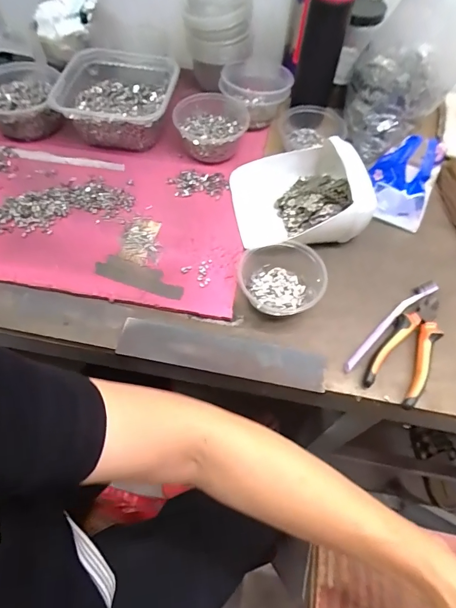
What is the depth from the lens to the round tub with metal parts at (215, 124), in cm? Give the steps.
Edges: (171, 117), (250, 117)
True size across the view ≈ 12.6 cm
Size in pixels = 250 − 171 = 79 px
Focal length ≈ 390 px
Depth = focal length × true size / size in pixels = 390 × 12.6 / 79 = 62.2 cm
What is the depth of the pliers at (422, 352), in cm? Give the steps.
Edges: (435, 295), (405, 408)
True size across the view ≈ 14.3 cm
Size in pixels = √((435 − 405)² + (408 − 295)²) = 117 px
Depth = focal length × true size / size in pixels = 390 × 14.3 / 117 = 47.7 cm
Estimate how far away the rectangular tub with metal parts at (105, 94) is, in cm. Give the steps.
Edges: (48, 99), (171, 99)
True size across the view ≈ 20.1 cm
Size in pixels = 171 − 48 = 123 px
Depth = focal length × true size / size in pixels = 390 × 20.1 / 123 = 63.7 cm
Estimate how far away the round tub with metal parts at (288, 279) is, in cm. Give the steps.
Edges: (237, 278), (328, 278)
True size across the view ≈ 11.7 cm
Size in pixels = 328 − 237 = 91 px
Depth = focal length × true size / size in pixels = 390 × 11.7 / 91 = 50.1 cm
